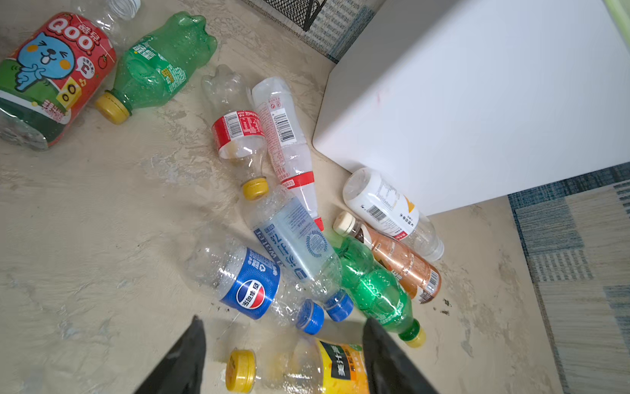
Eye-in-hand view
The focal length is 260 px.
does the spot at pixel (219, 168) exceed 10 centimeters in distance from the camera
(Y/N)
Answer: Y
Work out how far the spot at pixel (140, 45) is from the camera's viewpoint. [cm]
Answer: 25.0 centimeters
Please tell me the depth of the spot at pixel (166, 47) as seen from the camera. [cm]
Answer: 26.2 centimeters
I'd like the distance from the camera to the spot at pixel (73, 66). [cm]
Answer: 20.3 centimeters
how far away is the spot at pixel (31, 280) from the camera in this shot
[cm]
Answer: 18.8 centimeters
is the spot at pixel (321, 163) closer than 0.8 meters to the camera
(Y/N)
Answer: Y
